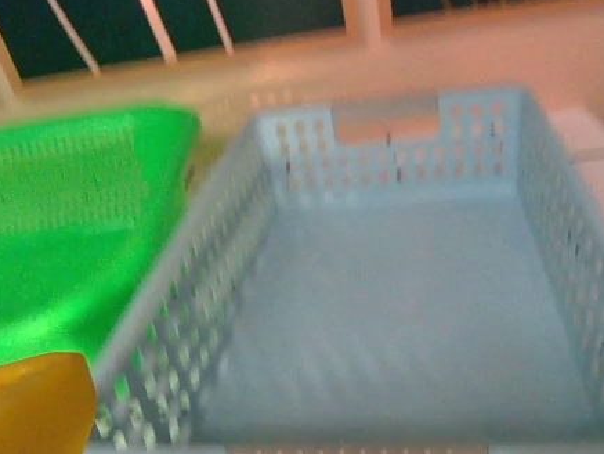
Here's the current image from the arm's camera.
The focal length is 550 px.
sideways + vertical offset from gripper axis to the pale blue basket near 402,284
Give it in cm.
The gripper should go 3.4 cm right and 14.2 cm down.

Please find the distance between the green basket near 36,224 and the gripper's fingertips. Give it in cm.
Close to 44.7 cm.

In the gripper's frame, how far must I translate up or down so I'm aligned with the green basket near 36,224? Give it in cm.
The gripper's vertical error to the green basket near 36,224, expressed in its own frame, is 16.8 cm down.

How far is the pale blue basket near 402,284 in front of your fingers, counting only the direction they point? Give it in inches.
8.3 in in the pointing direction.

